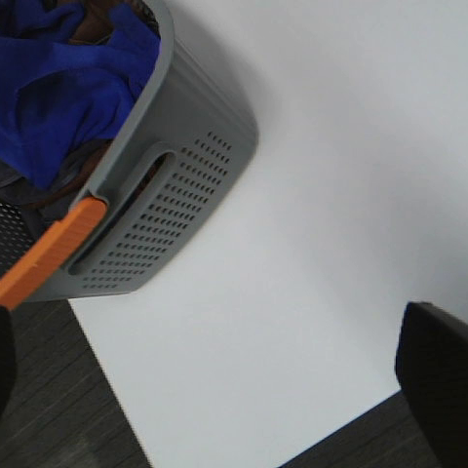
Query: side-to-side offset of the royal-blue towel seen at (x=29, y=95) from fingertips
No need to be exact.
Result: 6 in to the left
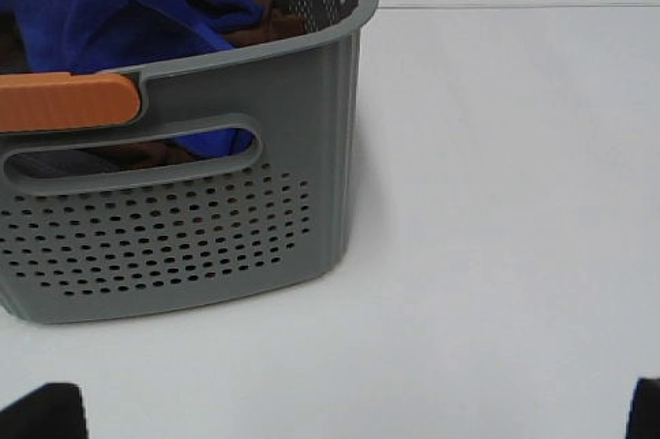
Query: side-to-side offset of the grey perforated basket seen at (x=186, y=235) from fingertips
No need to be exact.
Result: 4 in to the left
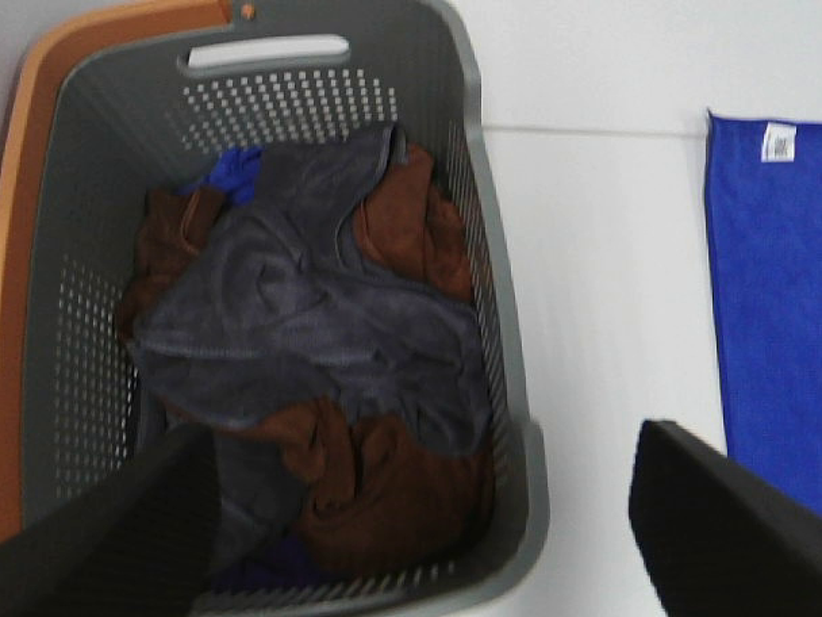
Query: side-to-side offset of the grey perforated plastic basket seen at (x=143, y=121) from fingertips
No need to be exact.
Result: 8 in to the left
